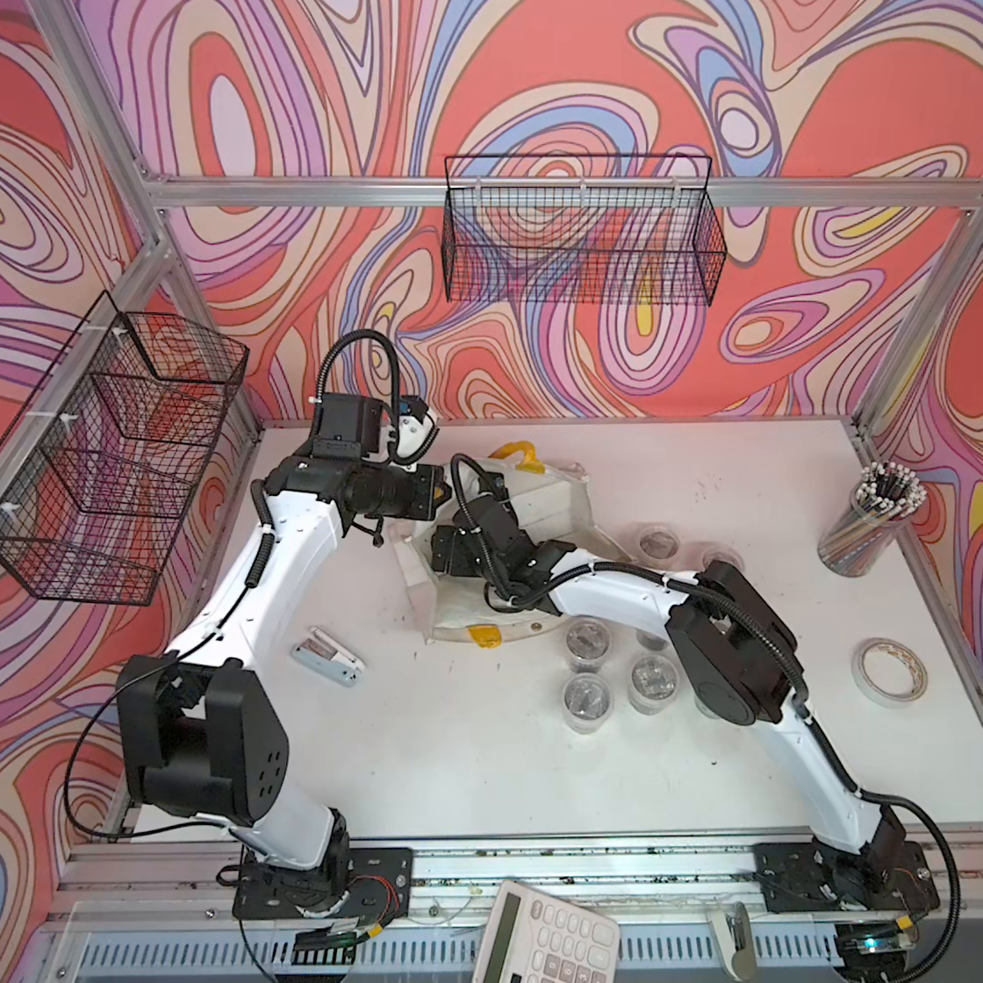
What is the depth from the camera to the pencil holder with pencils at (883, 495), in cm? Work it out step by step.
Real size ≈ 10.3 cm
Edges: (857, 521), (909, 469)
Size in the image = √((909 - 857)² + (521 - 469)²) = 74 px
Focal length ≈ 640 px
Distance from the camera = focal length · real size / size in the image = 640 · 10.3 / 74 = 89.1 cm
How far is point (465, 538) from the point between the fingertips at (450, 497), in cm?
9.0
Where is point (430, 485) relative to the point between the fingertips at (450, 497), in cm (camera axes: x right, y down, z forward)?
-1.0, -1.5, -10.7
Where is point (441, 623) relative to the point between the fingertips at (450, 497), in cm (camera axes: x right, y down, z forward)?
-1.1, 16.4, -1.2
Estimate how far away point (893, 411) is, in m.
1.191
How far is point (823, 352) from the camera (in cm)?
115.2
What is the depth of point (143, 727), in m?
0.436
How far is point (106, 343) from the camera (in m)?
0.789
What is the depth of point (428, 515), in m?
0.737
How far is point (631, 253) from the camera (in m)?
1.017
